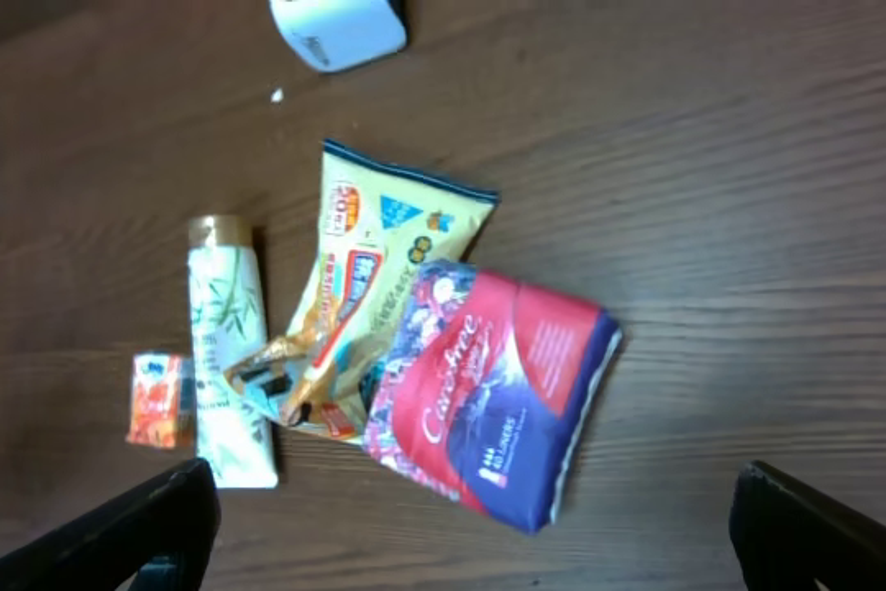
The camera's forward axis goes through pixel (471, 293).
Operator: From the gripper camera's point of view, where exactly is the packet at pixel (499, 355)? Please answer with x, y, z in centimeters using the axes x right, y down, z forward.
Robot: 1.6, 3.5, 30.2
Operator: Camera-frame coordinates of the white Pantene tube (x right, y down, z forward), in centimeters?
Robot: -18.6, 3.2, 41.0
